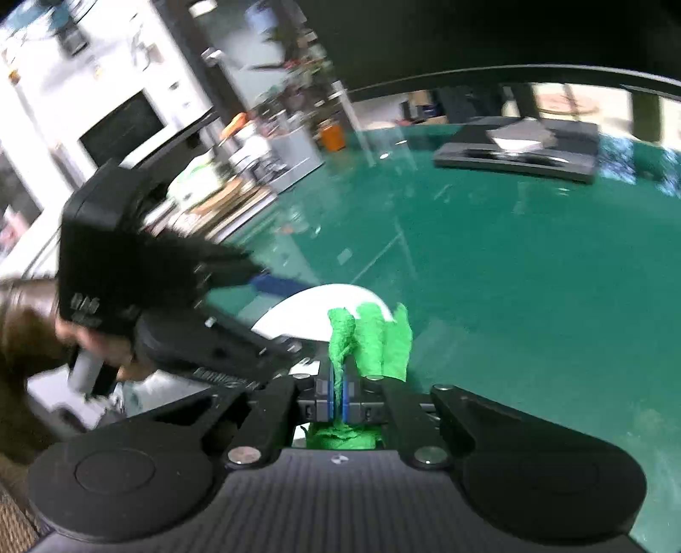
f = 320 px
Input: What's the depth to the surface at column 494, row 172? Tell me briefly.
Output: The depth is 330 mm.
Input: distance camera the surface at column 78, row 347
Tell me briefly.
Output: Estimated at 171 mm.
Input: For my depth test, please say which of the surface at column 496, row 323 and the surface at column 281, row 237 is the farther object. Tell me briefly.
Output: It would be the surface at column 281, row 237.
Input: What's the camera's distance to the surface at column 277, row 319? Tell me briefly.
Output: Around 230 mm.
Input: Any idea how far the surface at column 137, row 374 is from the surface at column 78, row 347? Tell me briefly.
Output: The distance is about 53 mm.
Input: What's the range from the camera to the surface at column 540, row 66? Tell me briefly.
Output: Roughly 214 mm from the viewpoint.
Input: Is the gap between the camera and the surface at column 137, row 374 smaller than 93 mm? Return a boolean.
Output: false
